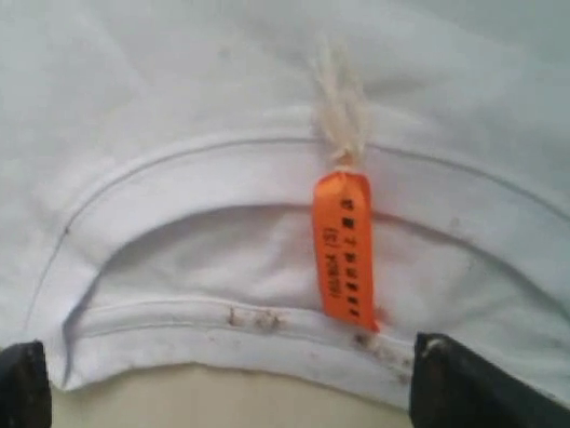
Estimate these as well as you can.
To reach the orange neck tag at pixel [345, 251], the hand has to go right.
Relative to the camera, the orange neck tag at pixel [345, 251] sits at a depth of 13.0 centimetres.
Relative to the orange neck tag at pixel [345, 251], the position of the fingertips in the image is lower.
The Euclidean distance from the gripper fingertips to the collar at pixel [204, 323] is 5.1 centimetres.
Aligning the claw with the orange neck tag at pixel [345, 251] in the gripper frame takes 2.9 centimetres to the right and 2.2 centimetres up.
